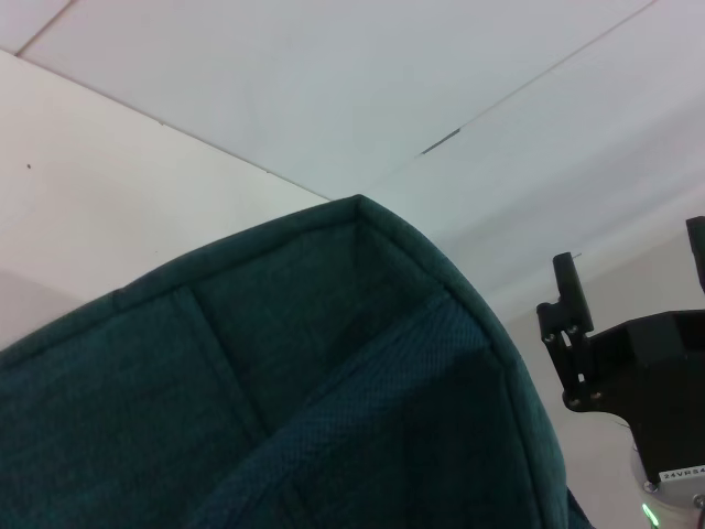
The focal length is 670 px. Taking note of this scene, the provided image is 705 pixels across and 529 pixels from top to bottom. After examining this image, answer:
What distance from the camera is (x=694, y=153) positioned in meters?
0.973

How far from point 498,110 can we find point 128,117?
0.347m

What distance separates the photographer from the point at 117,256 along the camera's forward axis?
1.225 feet

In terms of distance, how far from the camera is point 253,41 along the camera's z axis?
0.434 m

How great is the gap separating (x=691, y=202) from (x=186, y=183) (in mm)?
1052

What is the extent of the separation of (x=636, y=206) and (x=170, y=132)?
2.865 ft

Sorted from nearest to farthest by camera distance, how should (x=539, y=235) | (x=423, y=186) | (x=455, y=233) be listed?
(x=423, y=186) → (x=455, y=233) → (x=539, y=235)

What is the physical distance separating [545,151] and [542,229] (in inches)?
11.62

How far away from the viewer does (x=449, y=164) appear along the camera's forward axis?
0.709 m

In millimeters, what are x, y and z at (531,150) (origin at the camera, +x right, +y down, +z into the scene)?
(207, -130, 750)

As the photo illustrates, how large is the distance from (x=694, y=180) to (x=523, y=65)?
66.3cm

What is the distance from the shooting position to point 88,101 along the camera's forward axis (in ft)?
1.376

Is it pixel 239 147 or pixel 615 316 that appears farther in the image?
pixel 615 316

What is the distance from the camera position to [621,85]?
0.680 metres

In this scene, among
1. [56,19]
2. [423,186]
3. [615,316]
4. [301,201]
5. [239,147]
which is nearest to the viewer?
[56,19]

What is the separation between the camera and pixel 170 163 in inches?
18.39

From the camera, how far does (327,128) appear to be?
1.835ft

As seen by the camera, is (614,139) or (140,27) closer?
(140,27)

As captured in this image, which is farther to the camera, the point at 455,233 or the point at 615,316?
the point at 615,316

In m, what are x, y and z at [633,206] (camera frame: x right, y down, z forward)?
(0.473, -0.100, 1.112)

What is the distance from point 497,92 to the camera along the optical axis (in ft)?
1.979

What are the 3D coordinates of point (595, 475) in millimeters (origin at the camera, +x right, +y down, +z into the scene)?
(582, 486, 1580)

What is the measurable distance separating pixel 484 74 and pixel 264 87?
198 millimetres
